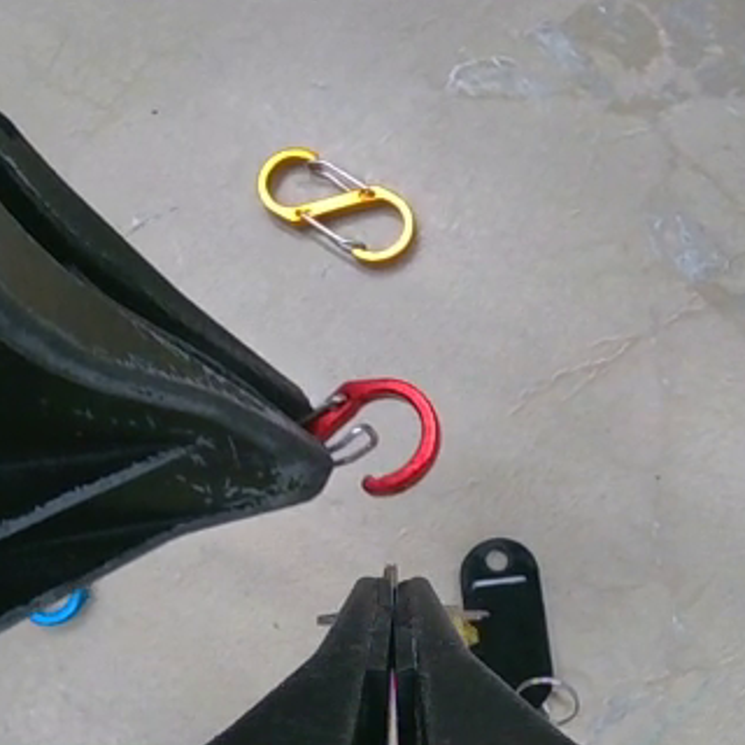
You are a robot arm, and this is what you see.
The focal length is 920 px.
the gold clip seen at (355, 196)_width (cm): 2.0
